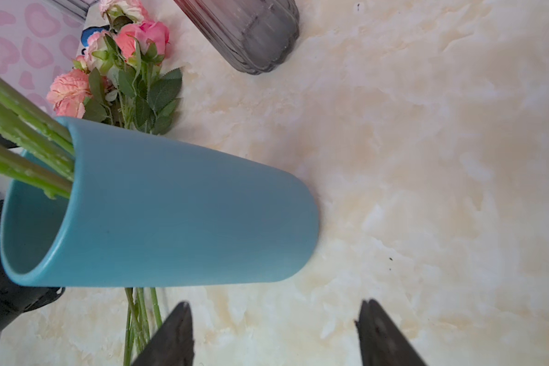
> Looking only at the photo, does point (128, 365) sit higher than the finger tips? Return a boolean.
False.
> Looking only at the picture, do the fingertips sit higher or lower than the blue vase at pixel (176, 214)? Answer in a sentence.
In the picture, the fingertips appear lower than the blue vase at pixel (176, 214).
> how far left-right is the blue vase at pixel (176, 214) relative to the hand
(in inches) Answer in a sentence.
The lateral move that lines the hand up with the blue vase at pixel (176, 214) is 1.9 in to the left.
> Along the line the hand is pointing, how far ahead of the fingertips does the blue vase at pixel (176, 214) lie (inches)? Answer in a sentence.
Ignoring sideways offset, the blue vase at pixel (176, 214) is ahead of the fingertips along the tool axis by 2.6 in.
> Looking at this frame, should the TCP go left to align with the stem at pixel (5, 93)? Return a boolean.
True
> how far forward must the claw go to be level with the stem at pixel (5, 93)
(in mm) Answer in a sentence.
The along-axis distance from the fingertips to the stem at pixel (5, 93) works out to 53 mm.
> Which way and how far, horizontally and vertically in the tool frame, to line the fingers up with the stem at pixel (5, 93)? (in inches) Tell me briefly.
Shift 4.0 in to the left and 2.0 in up.
